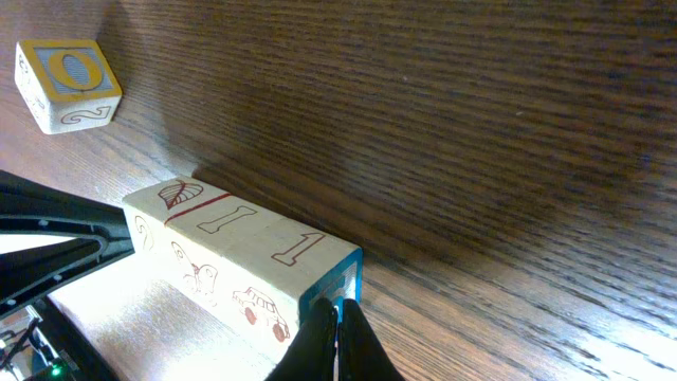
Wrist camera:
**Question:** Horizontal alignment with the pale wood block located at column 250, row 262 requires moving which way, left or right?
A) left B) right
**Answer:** A

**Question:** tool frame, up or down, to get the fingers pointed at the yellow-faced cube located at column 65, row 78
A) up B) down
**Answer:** A

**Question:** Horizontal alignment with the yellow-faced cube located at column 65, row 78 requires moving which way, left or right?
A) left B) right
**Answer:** A

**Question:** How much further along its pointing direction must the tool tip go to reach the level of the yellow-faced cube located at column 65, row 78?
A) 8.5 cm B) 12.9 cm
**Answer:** A

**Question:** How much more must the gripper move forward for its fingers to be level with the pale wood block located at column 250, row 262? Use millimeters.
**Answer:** 8 mm.

